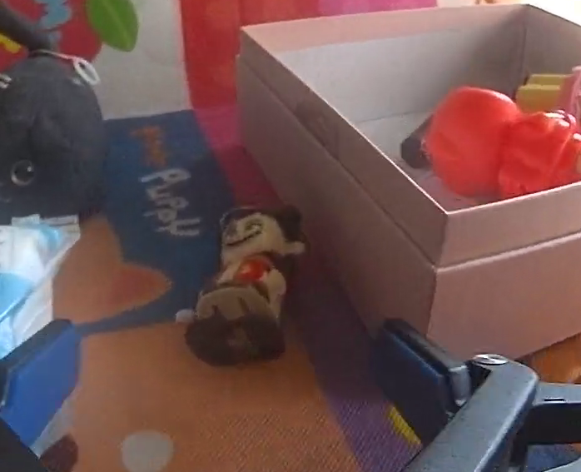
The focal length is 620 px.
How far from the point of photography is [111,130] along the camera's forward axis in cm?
36.8

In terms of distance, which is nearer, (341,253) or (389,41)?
(341,253)

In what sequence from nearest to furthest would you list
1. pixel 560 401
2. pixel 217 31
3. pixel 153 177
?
1. pixel 560 401
2. pixel 153 177
3. pixel 217 31

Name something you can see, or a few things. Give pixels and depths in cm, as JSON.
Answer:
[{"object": "small brown figurine", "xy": [247, 286], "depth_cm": 20.4}, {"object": "box", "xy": [513, 245], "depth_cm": 17.5}, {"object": "black plush", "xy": [31, 136], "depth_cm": 24.2}]

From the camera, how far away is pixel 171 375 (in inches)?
8.22

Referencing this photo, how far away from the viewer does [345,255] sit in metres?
0.23

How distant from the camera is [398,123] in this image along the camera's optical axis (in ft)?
1.17

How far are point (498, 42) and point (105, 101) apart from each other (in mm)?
257

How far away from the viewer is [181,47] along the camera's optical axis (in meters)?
0.40

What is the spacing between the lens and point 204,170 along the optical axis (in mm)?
327

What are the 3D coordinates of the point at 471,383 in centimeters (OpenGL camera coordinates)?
(3.5, -2.8, -11.3)

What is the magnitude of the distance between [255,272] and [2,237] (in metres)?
0.09

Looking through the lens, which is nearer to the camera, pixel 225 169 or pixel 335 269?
pixel 335 269

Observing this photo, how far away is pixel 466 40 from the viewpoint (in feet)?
1.18

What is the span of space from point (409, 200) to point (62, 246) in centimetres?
13.6

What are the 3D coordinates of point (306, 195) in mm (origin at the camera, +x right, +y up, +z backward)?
(7, 17, -261)

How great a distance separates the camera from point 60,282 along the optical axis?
0.25m

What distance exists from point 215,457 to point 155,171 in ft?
0.60
